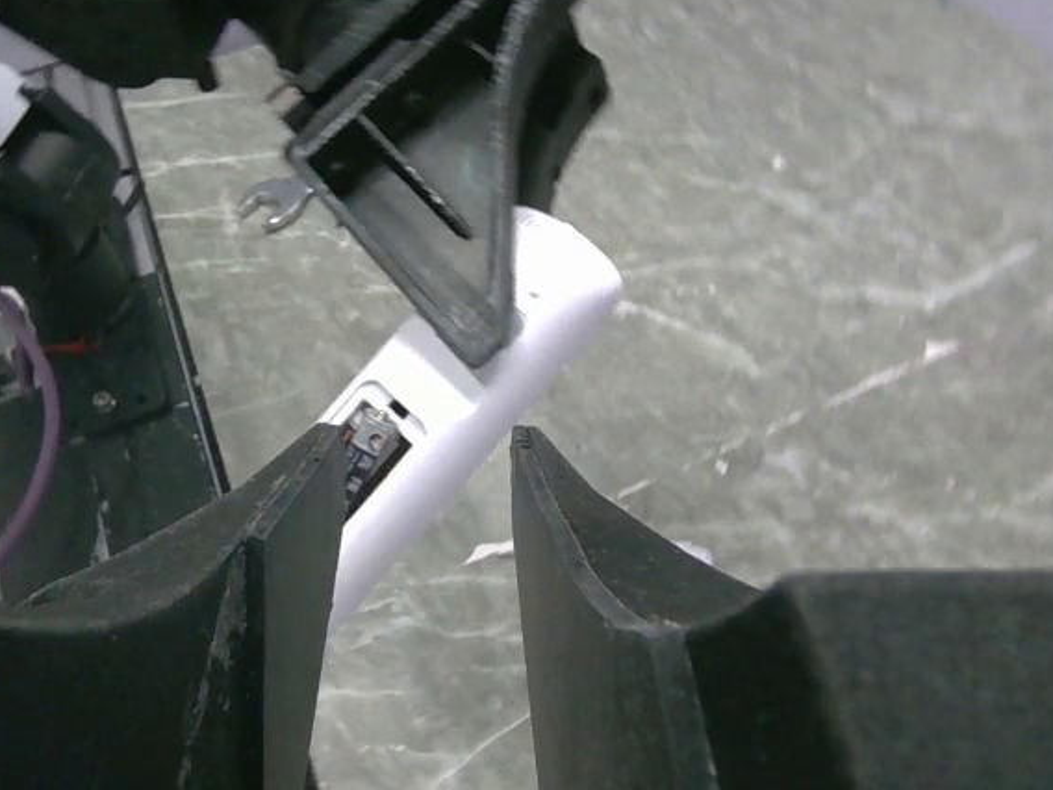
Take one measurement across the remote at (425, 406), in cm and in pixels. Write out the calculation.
Real span ≈ 4.2 cm
Endpoints: (373, 359), (484, 459)
Apparent span = √((484 − 373)² + (459 − 359)²) = 149 px
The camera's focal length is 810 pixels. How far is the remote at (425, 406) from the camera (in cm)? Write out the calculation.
Distance from the camera = focal length × real span ÷ apparent span = 810 × 4.2 ÷ 149 = 22.8 cm
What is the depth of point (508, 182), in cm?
22.2
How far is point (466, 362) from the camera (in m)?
0.210
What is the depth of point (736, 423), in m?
0.461
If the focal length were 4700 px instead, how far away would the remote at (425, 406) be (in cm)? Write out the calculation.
Distance from the camera = focal length × real span ÷ apparent span = 4700 × 4.2 ÷ 149 = 132.5 cm
